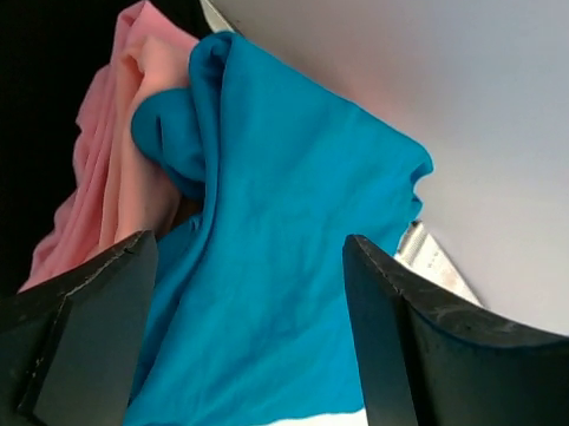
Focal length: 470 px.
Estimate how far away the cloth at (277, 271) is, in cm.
24.4
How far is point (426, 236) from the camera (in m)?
0.567
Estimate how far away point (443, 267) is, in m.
0.603
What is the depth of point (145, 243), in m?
0.139
